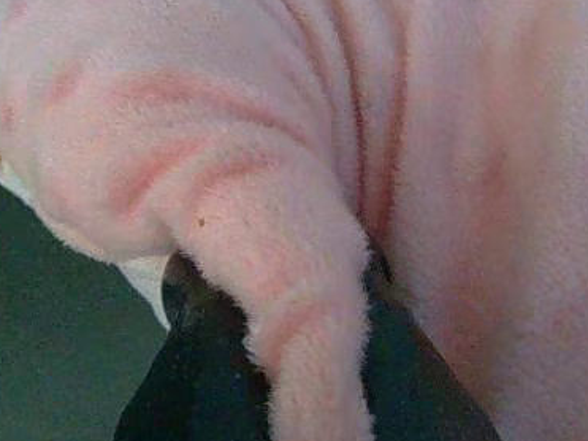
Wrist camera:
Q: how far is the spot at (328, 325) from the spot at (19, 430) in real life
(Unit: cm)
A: 40.2
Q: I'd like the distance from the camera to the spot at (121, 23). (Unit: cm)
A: 9.3
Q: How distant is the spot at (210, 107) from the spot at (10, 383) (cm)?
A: 40.7
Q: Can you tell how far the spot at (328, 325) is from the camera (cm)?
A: 6.4
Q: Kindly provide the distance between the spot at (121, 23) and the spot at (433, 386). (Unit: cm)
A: 6.6
